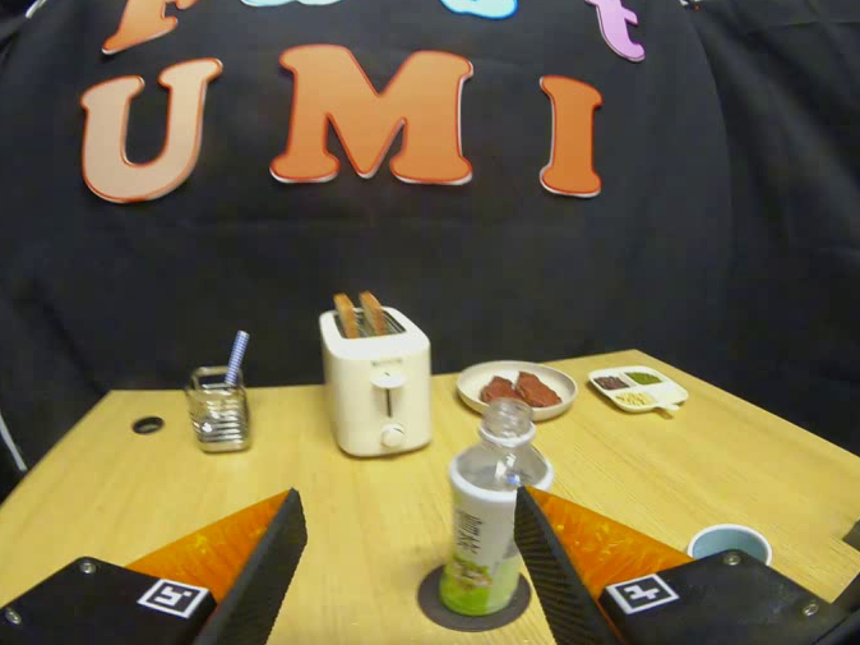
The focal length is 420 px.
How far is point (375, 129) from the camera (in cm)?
65.8
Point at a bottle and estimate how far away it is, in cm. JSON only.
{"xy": [499, 464], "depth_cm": 20.3}
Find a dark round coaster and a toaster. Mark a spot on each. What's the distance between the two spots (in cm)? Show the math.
Dark round coaster: pixel (466, 623), depth ~ 25.6 cm
Toaster: pixel (375, 364), depth ~ 46.7 cm
Gap across the image ~ 24.5 cm
Depth gap = 46.7 - 25.6 = 21.1 cm
Straight-line distance = sqrt(gap across the image**2 + depth gap**2) = sqrt(24.5**2 + 21.1**2) = 32.3 cm
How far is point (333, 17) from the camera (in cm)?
57.4
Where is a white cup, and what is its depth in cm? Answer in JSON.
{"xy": [726, 537], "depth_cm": 22.9}
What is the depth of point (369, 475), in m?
0.464
